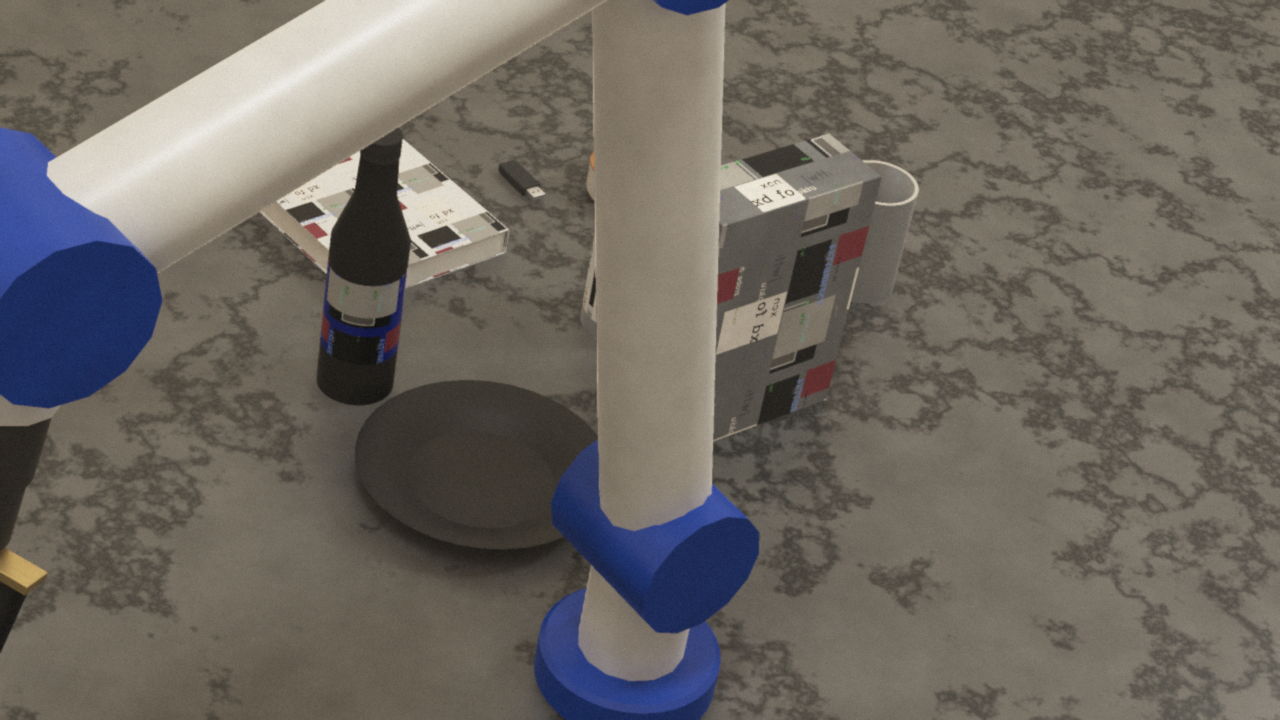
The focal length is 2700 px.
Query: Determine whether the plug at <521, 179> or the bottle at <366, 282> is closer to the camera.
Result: Checking the plug at <521, 179> against the bottle at <366, 282>, the one with less depth is the bottle.
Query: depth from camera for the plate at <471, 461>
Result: From the lens, the plate at <471, 461> is about 2.04 metres away.
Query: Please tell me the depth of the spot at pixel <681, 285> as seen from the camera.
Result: Looking through the camera, the spot at pixel <681, 285> is about 1.60 metres away.
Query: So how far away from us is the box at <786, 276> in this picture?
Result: The estimated depth of the box at <786, 276> from the camera is 2.04 metres.
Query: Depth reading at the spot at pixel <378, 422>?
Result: The spot at pixel <378, 422> appears at a camera distance of 2.04 metres.
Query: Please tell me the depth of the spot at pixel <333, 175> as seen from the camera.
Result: The spot at pixel <333, 175> appears at a camera distance of 2.27 metres.
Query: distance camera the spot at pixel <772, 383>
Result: In camera coordinates, the spot at pixel <772, 383> has a depth of 2.11 metres.
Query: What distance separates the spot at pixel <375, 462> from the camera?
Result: From the lens, the spot at pixel <375, 462> is about 2.01 metres away.
